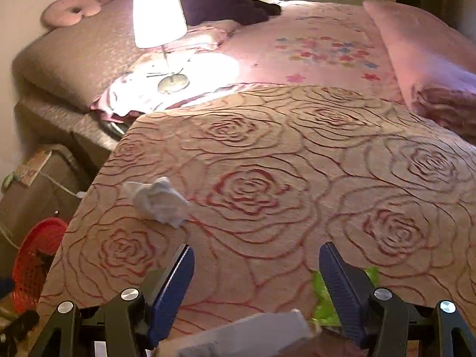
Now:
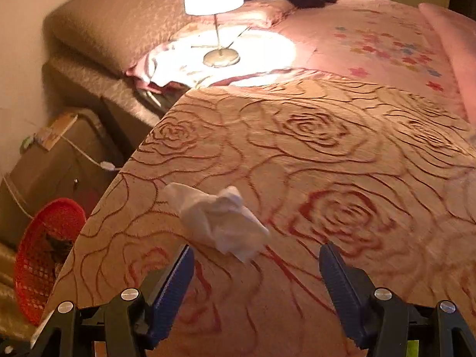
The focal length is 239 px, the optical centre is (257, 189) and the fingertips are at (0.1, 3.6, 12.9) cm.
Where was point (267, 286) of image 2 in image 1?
[191, 241]
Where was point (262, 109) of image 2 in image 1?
[191, 123]
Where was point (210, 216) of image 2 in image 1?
[150, 198]
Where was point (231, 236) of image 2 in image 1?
[165, 210]
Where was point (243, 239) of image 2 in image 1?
[173, 211]
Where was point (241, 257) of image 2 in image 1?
[173, 224]
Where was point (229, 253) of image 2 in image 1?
[166, 222]
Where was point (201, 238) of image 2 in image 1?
[145, 214]
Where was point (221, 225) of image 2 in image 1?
[157, 203]
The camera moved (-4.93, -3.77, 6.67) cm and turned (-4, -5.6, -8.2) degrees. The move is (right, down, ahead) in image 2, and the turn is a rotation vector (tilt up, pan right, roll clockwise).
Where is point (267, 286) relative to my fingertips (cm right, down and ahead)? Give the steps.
Match in image 1: (191, 241)
Lens distortion: small
Corrected for the turn = (191, 241) rotated by (4, 5.6, 8.2) degrees = (211, 215)
Shift in y = 215 - 286 = -71 px
Pixels from centre = 215 - 189 = 26 px
Depth = (focal length · move down - pixels from centre · move ahead) / shift = (239 · (-3.77) - 26 · 6.67) / (-71) = (-901.03 - 173.42) / (-71) = -1074.45 / (-71) = 15.1 cm
Right of the camera ≈ 0.7 cm
Down from the camera ≈ 6.5 cm
From the fingertips = (right, down, depth) - fingertips = (0.7, 6.5, 15.1) - (0.1, 3.6, 12.9) = (0.6, 2.9, 2.2) cm
If I closed now, would that point be between the fingertips? no
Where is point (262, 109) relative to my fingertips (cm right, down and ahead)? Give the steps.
Match in image 1: (191, 123)
Lens distortion: too large to triangulate
Depth by eye ≈ 24.1 cm
Right of the camera ≈ 0.5 cm
Down from the camera ≈ -8.4 cm
From the fingertips = (right, down, depth) - fingertips = (0.5, -8.4, 24.1) - (0.1, 3.6, 12.9) = (0.4, -12.0, 11.2) cm
If I closed now, would that point be between the fingertips? no
